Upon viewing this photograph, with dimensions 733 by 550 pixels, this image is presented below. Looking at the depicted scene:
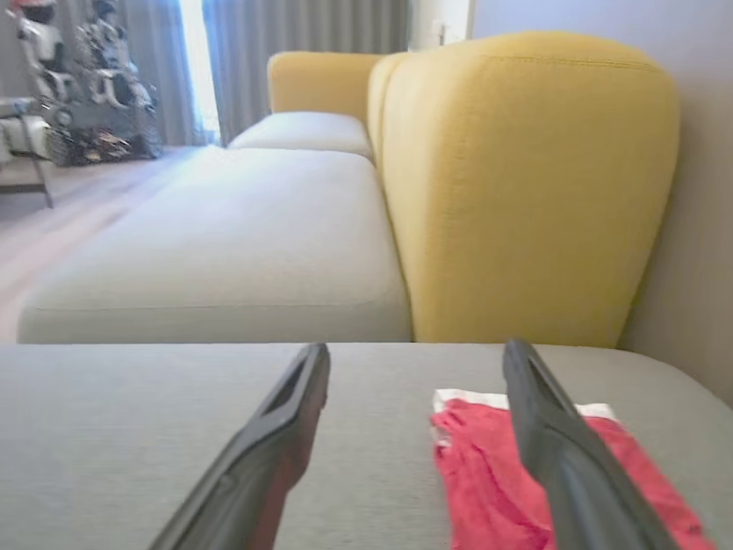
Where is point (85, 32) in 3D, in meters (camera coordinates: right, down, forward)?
(-1.839, -1.589, 3.110)

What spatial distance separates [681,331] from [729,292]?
0.280 ft

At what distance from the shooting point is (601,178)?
0.50m

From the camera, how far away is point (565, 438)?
7.3 centimetres

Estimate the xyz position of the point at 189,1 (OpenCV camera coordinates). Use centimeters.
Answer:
(-127.2, -197.0, 340.4)

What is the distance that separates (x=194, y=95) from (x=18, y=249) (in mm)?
2304

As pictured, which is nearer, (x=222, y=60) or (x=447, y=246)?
(x=447, y=246)

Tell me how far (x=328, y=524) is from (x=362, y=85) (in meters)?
2.78

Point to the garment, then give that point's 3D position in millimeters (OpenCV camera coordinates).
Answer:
(488, 496), at (63, 116, 210)

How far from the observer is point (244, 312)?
0.63 m

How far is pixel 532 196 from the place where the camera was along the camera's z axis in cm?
50.9

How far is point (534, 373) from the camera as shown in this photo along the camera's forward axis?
0.09 m

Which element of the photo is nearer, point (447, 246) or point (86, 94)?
point (447, 246)

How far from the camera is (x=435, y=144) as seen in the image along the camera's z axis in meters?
0.56

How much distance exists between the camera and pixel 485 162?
1.643ft

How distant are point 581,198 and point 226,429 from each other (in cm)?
45.9

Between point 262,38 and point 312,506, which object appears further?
point 262,38

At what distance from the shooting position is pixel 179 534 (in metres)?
0.06
